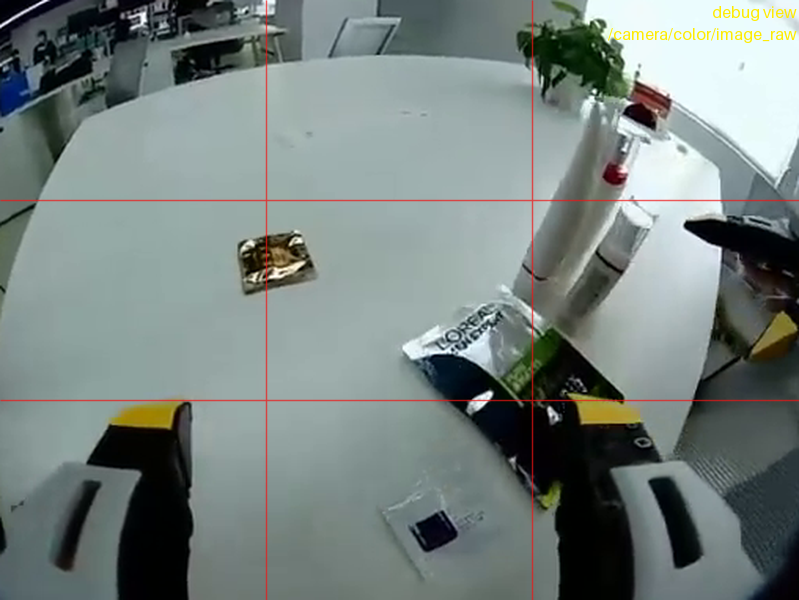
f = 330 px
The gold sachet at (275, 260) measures 6.6 centimeters across.
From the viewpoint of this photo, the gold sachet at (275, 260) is 29.5 centimeters away.
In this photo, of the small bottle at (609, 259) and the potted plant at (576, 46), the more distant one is the potted plant.
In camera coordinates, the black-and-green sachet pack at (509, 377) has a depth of 21.7 centimeters.
